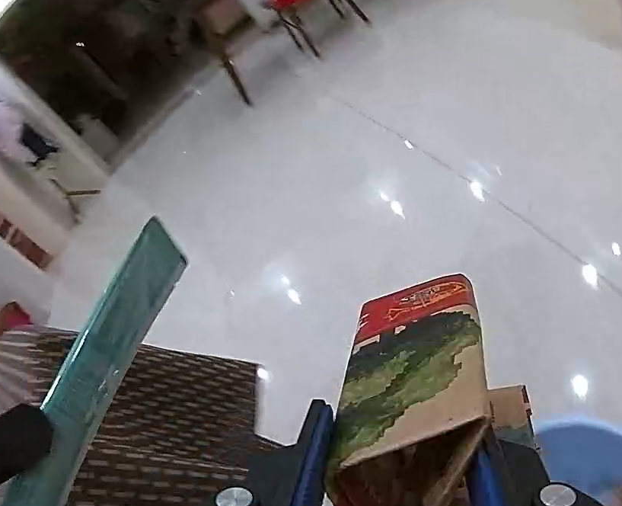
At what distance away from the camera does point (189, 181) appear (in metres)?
2.522

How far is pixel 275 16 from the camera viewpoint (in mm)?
3747

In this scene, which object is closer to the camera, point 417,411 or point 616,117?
point 417,411

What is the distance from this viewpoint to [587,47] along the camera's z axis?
1.230 m

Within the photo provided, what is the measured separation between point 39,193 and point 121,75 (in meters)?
1.468

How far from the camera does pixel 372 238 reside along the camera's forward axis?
4.129 ft

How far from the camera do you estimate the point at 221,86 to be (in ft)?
11.638

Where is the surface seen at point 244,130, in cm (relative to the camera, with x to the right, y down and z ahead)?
(-37.1, -66.0, 248.3)

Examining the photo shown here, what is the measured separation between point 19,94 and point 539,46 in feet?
13.768

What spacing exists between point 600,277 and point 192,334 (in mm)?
1239

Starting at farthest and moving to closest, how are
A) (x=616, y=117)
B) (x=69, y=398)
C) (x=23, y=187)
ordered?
1. (x=23, y=187)
2. (x=616, y=117)
3. (x=69, y=398)

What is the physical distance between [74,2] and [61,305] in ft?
10.211

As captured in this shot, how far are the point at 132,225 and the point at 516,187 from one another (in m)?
2.305

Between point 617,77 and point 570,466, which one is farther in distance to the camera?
point 617,77

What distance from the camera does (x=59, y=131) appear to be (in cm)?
386.6

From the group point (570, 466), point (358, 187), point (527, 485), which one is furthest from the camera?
point (358, 187)

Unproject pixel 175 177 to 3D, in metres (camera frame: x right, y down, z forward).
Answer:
(-0.826, -0.460, 2.744)

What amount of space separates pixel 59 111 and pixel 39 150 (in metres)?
0.805

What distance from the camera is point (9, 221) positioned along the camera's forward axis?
3593 millimetres

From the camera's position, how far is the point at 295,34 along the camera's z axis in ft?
9.672

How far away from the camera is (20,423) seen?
118mm

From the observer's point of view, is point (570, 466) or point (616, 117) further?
point (616, 117)

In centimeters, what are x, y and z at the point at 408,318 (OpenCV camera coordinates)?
(3.1, 2.1, 14.5)
